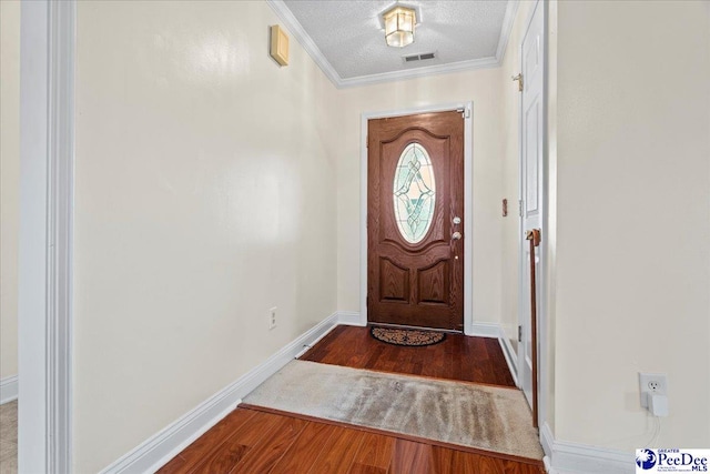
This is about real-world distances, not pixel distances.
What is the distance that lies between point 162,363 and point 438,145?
2.75 metres

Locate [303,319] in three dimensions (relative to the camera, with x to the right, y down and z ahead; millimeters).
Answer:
(-415, 661, 2629)

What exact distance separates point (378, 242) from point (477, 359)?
138 centimetres

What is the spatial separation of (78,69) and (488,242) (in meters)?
2.93

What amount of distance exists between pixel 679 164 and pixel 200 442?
2.26 meters

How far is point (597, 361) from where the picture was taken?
4.12ft

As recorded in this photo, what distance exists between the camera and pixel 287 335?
2379mm

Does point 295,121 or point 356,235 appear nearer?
point 295,121

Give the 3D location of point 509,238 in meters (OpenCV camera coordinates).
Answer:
(1.17, 0.01, 2.48)

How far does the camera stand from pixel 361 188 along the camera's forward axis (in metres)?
3.34

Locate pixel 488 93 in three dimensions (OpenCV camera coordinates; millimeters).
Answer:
(1222, -1308, 2986)

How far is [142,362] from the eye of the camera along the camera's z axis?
1.27 meters

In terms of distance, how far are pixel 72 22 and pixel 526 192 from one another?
6.87ft

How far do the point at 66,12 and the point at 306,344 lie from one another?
233 cm

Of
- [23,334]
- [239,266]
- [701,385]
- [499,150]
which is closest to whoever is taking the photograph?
[23,334]

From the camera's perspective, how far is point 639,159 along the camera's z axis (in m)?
1.22

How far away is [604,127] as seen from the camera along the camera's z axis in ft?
4.07

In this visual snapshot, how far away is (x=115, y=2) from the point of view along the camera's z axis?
115cm

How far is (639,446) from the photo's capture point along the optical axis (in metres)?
1.23

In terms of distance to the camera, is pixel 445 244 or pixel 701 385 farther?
pixel 445 244

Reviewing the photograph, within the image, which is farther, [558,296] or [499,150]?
[499,150]

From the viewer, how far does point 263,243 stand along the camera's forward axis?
209 cm

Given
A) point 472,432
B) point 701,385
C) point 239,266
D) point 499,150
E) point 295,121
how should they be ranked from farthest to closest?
point 499,150
point 295,121
point 239,266
point 472,432
point 701,385
